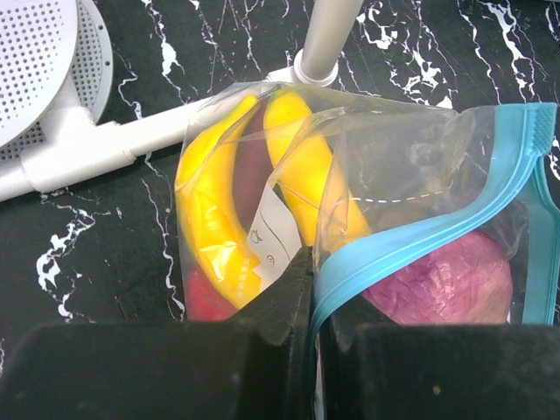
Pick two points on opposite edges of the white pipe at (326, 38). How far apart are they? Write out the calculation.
Physical size: about 2.4 cm
Edge pixels: (307, 32), (344, 45)
Apparent size = sqrt((344 - 307)^2 + (45 - 32)^2) = 39 px
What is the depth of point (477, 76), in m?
0.362
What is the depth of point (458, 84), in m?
0.358
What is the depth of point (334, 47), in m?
0.238
